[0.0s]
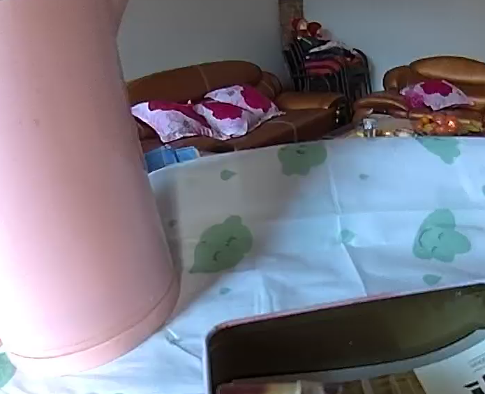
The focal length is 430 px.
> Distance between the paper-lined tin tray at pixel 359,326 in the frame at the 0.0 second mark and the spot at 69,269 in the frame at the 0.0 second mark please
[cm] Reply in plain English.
~15.7 cm
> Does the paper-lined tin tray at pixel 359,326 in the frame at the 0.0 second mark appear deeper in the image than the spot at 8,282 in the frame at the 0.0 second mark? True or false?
false
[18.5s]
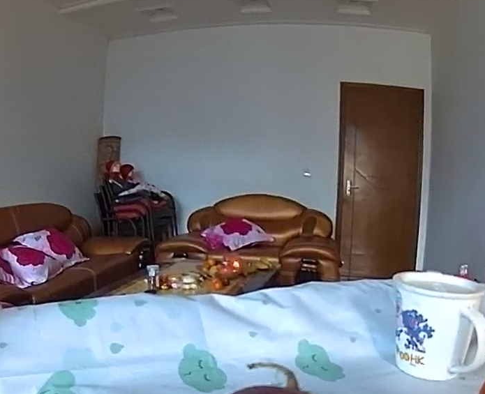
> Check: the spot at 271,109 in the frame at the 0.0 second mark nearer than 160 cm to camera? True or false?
false
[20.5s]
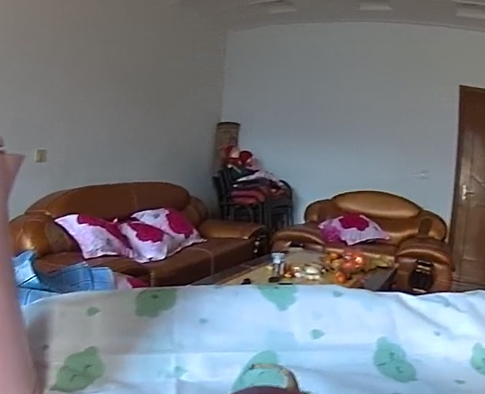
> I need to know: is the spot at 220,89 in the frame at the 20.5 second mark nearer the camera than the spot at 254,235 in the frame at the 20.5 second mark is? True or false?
false
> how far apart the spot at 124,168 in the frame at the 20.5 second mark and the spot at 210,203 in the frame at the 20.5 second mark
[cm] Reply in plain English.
Roughly 136.6 cm.
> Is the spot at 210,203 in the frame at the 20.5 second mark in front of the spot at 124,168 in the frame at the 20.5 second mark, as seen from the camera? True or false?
false
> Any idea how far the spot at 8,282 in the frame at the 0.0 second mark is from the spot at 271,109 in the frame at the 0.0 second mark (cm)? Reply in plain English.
306.1 cm
